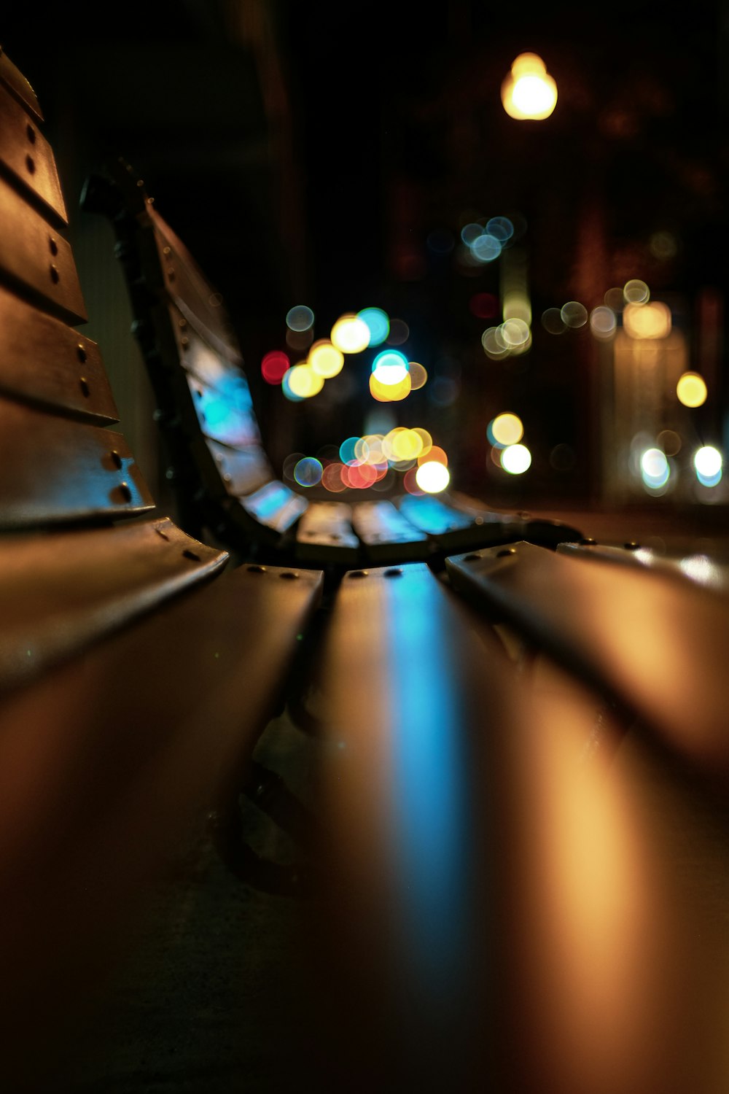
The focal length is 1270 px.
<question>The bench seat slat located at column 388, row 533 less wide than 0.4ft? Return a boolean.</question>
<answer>True</answer>
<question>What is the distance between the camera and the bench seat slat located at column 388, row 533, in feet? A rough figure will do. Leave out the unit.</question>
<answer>6</answer>
